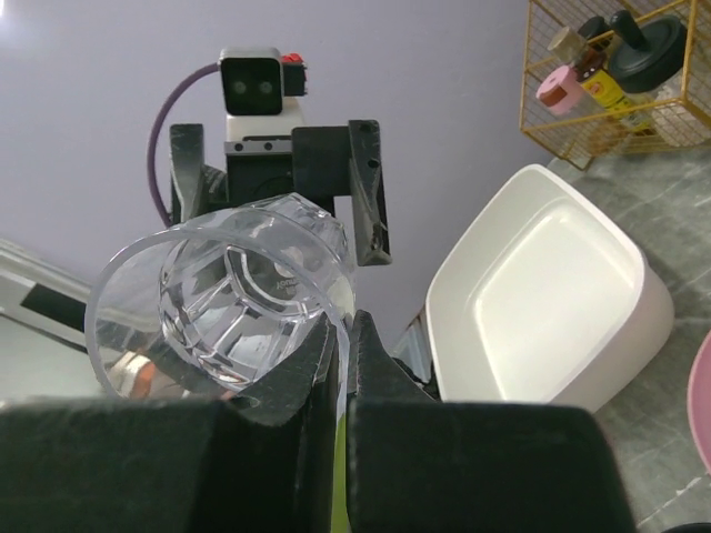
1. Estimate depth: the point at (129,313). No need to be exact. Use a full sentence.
Measured from the camera, the point at (129,313) is 141 mm away.
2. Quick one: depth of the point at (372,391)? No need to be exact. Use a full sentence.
The range from the camera to the point at (372,391) is 79 mm.
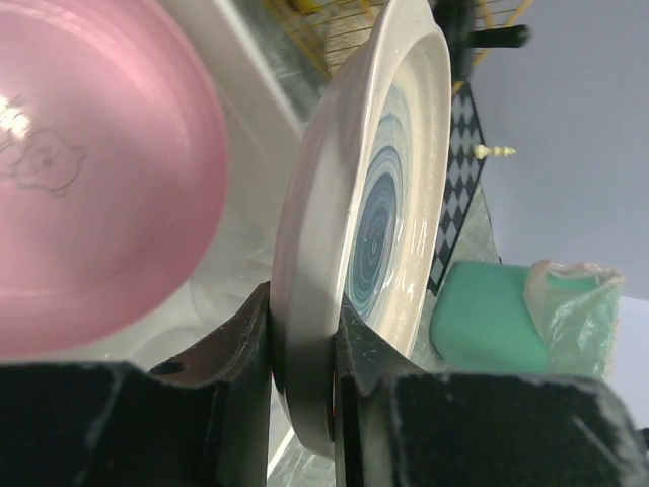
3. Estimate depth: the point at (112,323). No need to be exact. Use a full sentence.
Measured from the camera, the point at (112,323) is 220 mm away.
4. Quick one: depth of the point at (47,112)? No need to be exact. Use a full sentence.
The range from the camera to the point at (47,112) is 196 mm.
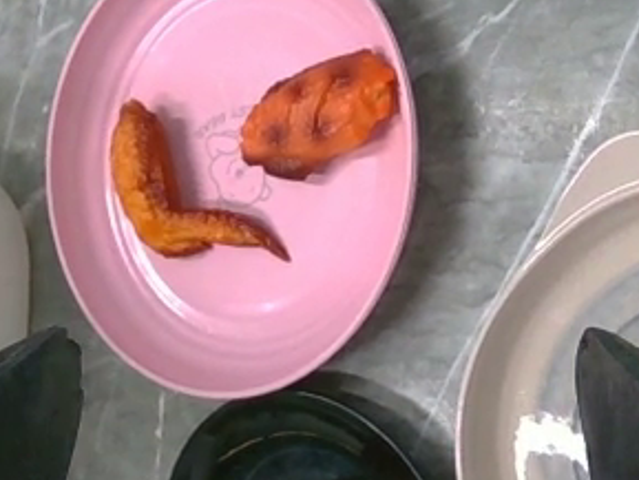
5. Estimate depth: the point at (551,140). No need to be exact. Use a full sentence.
Measured from the camera, the point at (551,140) is 314 mm away.
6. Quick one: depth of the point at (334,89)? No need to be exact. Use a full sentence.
The range from the camera to the point at (334,89) is 337 mm.
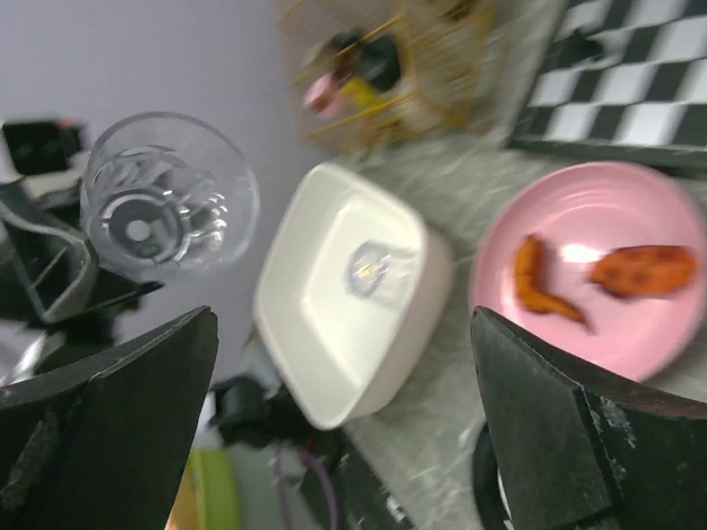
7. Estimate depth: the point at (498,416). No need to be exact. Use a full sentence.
Measured from the camera, the point at (498,416) is 120 mm away.
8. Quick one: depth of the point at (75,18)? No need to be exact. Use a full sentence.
The range from the camera to the point at (75,18) is 622 mm.
